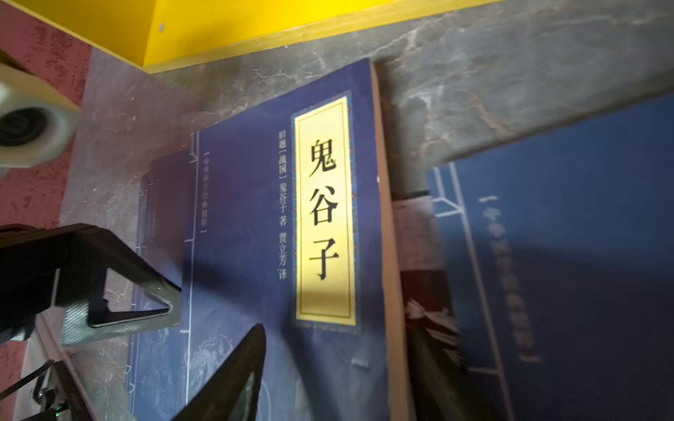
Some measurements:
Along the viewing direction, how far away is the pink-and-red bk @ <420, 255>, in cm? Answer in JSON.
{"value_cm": 10.0}
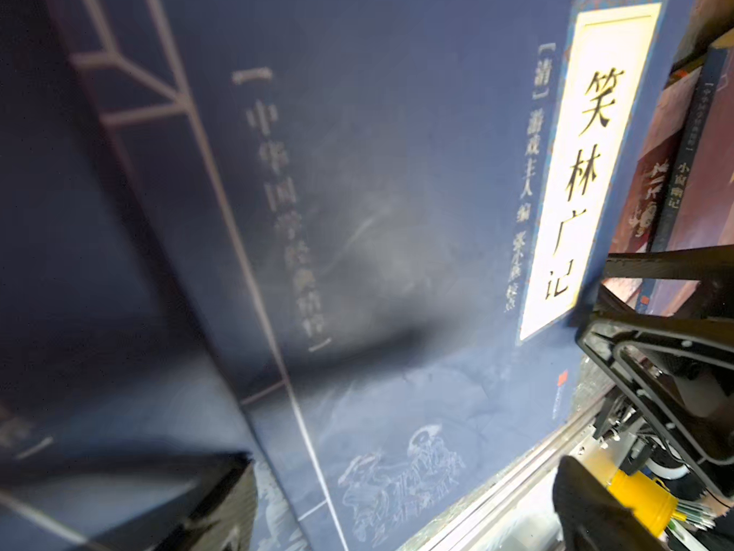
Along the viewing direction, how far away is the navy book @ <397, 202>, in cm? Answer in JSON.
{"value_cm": 7.3}
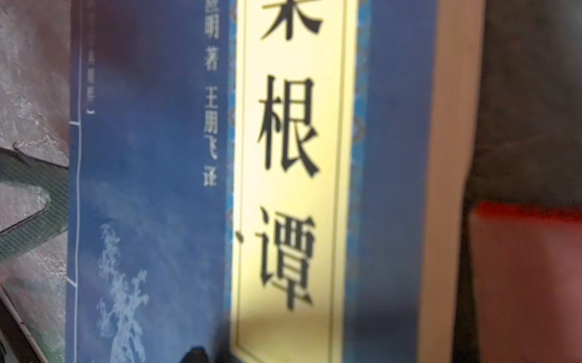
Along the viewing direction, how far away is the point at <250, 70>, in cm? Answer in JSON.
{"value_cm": 8.5}
